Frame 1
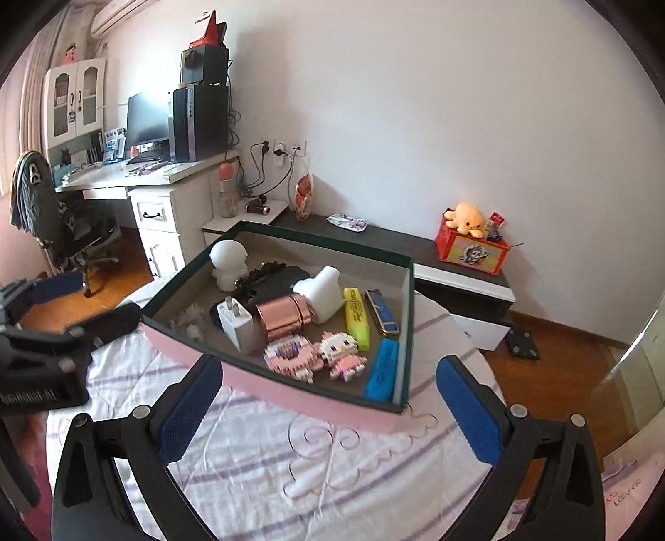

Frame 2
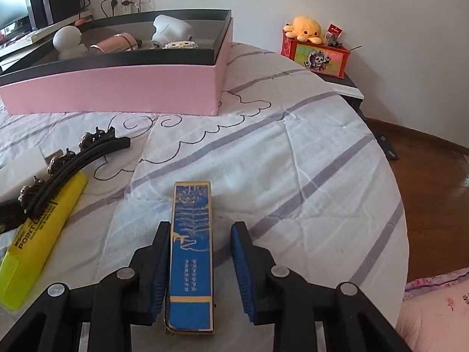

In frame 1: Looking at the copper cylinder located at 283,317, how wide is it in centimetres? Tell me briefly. Somewhere near 3.7 centimetres.
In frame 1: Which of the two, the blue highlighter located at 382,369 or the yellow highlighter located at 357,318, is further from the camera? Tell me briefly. My answer is the yellow highlighter.
